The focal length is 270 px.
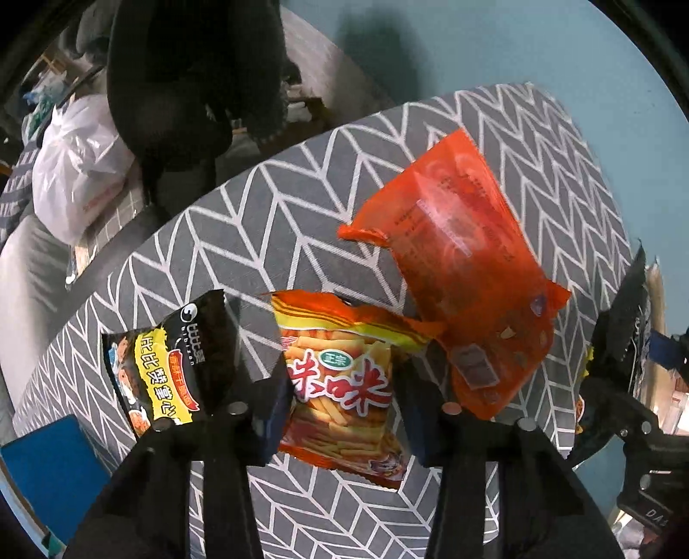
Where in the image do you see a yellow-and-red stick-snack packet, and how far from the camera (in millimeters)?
(339, 379), 91 millimeters

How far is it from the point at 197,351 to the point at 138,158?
1.401 feet

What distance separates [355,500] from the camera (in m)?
0.136

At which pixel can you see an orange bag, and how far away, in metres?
[456, 267], 0.112 metres

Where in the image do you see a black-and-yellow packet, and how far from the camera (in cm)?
[172,361], 10.4 cm

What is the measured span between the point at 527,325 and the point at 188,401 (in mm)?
170

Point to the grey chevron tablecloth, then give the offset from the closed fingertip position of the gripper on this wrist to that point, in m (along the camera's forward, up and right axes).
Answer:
(267, 224), offset (0.003, 0.070, -0.040)

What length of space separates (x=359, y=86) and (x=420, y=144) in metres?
0.491

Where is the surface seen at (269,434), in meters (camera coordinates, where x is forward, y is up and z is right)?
(0.068, -0.043, -0.022)

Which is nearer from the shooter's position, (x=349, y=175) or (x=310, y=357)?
(x=310, y=357)

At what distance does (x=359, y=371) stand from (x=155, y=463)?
7.5 cm

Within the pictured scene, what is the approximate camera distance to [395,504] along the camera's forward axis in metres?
0.138

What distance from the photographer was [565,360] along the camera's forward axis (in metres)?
0.146

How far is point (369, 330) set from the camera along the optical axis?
0.307 ft

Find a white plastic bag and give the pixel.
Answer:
[82, 171]

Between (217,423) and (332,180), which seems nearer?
(217,423)

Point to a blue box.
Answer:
(47,464)

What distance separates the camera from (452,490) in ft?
0.142

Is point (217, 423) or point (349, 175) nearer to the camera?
point (217, 423)

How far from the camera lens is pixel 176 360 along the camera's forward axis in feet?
0.343

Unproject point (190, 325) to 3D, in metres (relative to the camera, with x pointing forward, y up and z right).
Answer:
(0.109, -0.016, -0.073)

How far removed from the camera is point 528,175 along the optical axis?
14.3 centimetres

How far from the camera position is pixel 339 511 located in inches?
5.32
